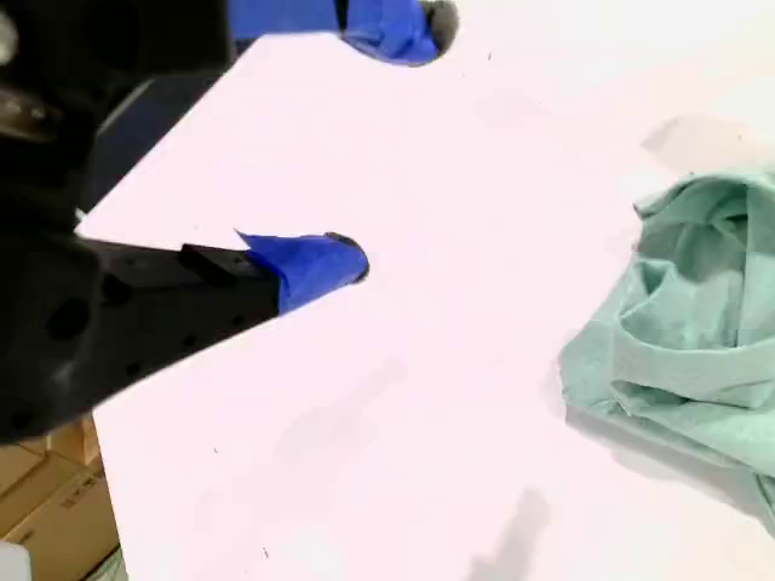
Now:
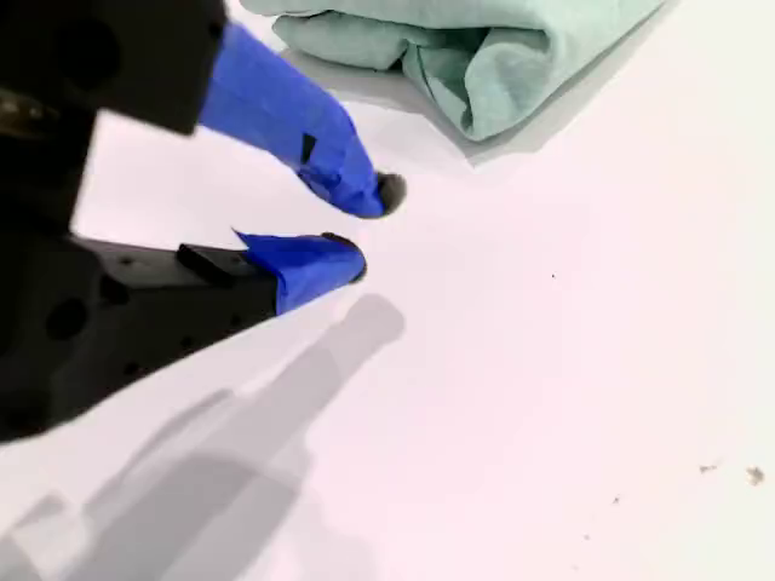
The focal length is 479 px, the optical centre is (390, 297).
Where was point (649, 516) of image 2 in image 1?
out of view
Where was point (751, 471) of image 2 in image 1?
out of view
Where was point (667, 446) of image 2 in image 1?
out of view
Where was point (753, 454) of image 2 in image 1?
out of view
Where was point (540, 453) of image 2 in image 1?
out of view
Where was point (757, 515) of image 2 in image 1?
out of view
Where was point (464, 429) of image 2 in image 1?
out of view
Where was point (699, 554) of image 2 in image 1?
out of view
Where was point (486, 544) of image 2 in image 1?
out of view
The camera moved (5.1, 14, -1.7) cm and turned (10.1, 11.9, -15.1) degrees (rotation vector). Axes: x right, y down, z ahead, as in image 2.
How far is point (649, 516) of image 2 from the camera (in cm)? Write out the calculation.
Match in image 1: out of view, so can't triangulate
Depth ≈ 8.9 cm
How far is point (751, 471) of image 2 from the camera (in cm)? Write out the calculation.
Match in image 1: out of view, so can't triangulate
Depth ≈ 8.7 cm
